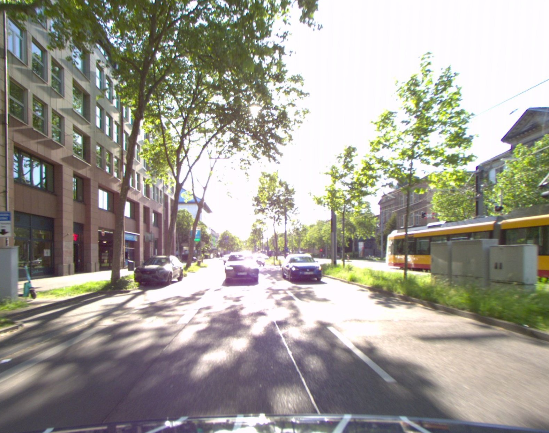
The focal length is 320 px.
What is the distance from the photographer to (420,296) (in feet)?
29.9

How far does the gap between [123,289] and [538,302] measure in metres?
13.2

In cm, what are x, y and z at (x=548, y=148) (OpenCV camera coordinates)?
(2551, -610, 3425)

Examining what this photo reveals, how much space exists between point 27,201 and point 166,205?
31176mm

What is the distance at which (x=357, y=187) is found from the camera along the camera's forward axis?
21.5 metres

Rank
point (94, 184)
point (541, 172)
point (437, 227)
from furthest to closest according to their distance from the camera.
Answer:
point (541, 172) → point (94, 184) → point (437, 227)

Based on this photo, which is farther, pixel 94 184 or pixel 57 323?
pixel 94 184

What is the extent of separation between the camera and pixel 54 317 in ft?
25.5

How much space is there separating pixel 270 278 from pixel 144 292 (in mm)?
6296

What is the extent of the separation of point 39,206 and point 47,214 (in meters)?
0.95

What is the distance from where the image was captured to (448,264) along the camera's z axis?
39.8 feet

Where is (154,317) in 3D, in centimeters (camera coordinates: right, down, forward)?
(-329, 274, 803)

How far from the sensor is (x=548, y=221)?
49.1 feet

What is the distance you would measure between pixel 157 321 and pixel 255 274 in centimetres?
1100

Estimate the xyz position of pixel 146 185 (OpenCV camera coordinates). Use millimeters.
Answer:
(-15934, -3747, 38217)

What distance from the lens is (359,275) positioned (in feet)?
49.4

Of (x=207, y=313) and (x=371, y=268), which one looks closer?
(x=207, y=313)

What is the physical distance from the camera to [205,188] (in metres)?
30.2

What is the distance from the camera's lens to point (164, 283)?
49.6 feet

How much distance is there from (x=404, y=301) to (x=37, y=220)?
790 inches

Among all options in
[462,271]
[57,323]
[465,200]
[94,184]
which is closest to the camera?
[57,323]

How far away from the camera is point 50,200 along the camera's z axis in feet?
62.0

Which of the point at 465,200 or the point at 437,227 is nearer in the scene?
the point at 437,227
